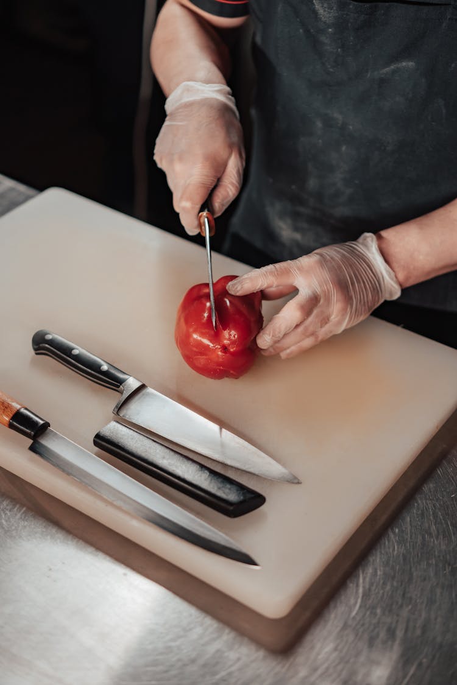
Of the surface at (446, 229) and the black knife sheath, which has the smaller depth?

The black knife sheath

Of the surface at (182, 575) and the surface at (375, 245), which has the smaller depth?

The surface at (182, 575)

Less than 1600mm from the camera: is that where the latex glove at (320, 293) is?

Yes

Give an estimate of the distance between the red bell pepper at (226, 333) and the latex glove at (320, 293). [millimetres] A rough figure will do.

111mm

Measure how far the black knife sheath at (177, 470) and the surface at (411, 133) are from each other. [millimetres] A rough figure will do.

481mm

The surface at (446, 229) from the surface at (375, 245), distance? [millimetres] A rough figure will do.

78mm

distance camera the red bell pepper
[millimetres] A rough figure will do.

1109mm

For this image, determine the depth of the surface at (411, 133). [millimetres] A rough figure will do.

1240mm

